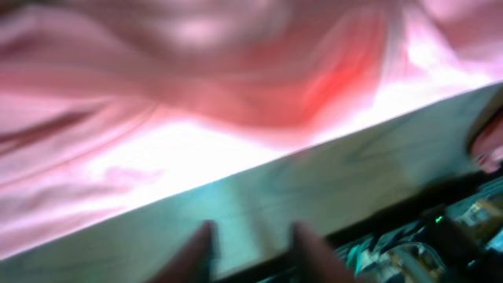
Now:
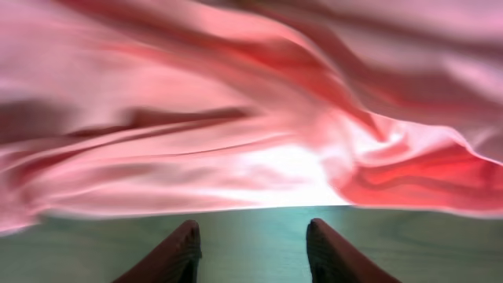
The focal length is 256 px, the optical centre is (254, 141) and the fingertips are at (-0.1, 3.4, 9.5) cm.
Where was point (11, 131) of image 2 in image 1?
out of view
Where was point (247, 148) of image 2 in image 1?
[91, 154]
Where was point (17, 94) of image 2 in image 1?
out of view
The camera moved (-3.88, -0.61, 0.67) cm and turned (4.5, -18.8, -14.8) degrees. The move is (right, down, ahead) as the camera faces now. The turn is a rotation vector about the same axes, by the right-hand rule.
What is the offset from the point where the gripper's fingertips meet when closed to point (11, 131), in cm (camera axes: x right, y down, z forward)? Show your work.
In image 1: out of view, so can't triangulate
Depth ≈ 17.3 cm
Right of the camera ≈ -16.7 cm
Down from the camera ≈ -0.7 cm
From the fingertips = (right, down, depth) − fingertips = (-16.7, -0.7, 17.3) − (-0.1, 3.4, 9.5) = (-16.6, -4.1, 7.8) cm
Between the fingers? no
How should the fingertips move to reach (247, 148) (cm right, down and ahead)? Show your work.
In image 1: (91, 154)
Lens distortion: small
Without the rotation = (91, 154) rotated by (-4.5, 18.8, 14.8) degrees = (190, 144)
Parallax in x = 190 − 247 = -57 px
Pixels from centre = 190 − 254 = -64 px
Depth = (focal length × move right − pixels from centre × move ahead) ÷ parallax = (256 × (-3.88) − (-64) × 0.67) ÷ (-57) = (-993.28 − (-42.88)) ÷ (-57) = -950.4 ÷ (-57) = 16.7 cm
Right of the camera = (x − centre x) × depth ÷ focal length = (247 − 254) × 16.7 ÷ 256 = -0.5 cm
Down from the camera = (y − centre y) × depth ÷ focal length = (148 − 141) × 16.7 ÷ 256 = 0.5 cm
From the fingertips = (right, down, depth) − fingertips = (-0.5, 0.5, 16.7) − (-0.1, 3.4, 9.5) = (-0.4, -2.9, 7.2) cm
Between the fingers? no
